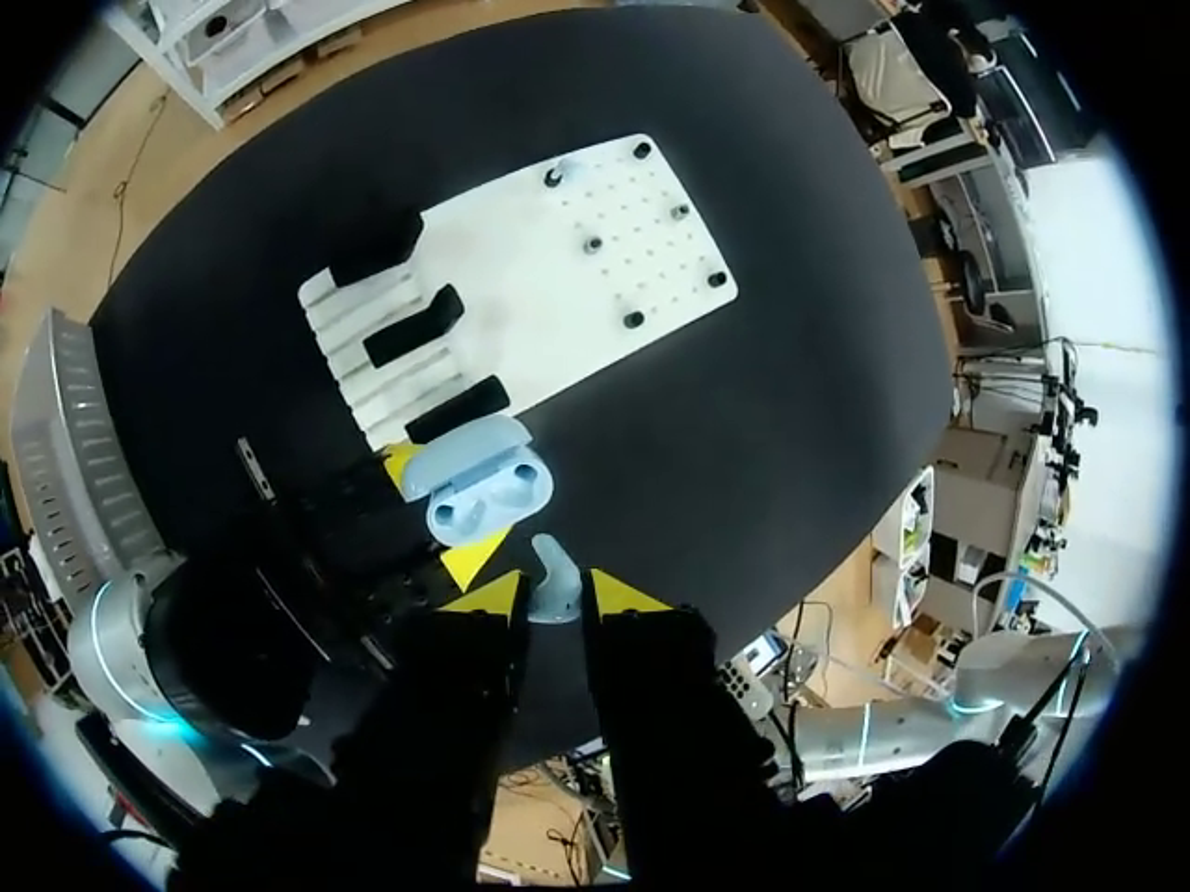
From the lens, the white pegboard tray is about 251 mm away.
